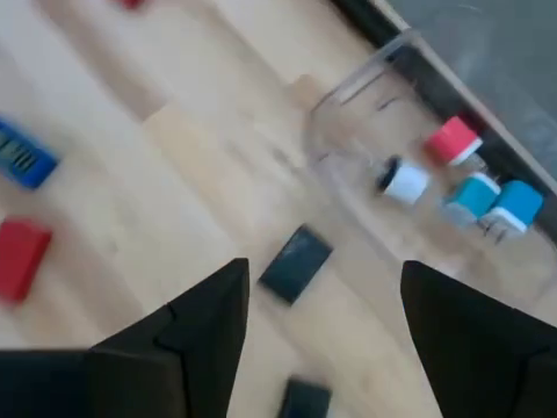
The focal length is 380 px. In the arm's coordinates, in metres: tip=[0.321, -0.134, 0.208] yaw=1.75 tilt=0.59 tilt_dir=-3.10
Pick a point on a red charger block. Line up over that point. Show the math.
Red charger block: pixel (6, 273)
Spot straight below the gripper: (281, 289)
Gap right in the image: about -0.215 m
Gap up in the image: about 0.010 m
Image right, in the arm's axes = (cos(yaw), sin(yaw)) = (cos(1.75), sin(1.75)) = (-0.178, 0.984)
Image up, in the arm's axes = (-sin(yaw), cos(yaw)) = (-0.984, -0.178)
Move = gap right * image right + gap up * image up = -0.215 * (-0.178, 0.984) + 0.010 * (-0.984, -0.178) = (0.028, -0.213) m
Goal = tip + move = (0.321, -0.134) + (0.028, -0.213) = (0.349, -0.347) m
Length of the move = sqrt(0.028^2 + (-0.213)^2) = 0.215 m
Lined up before the move (within 0.02 m)? 0.215 >= 0.02, so no
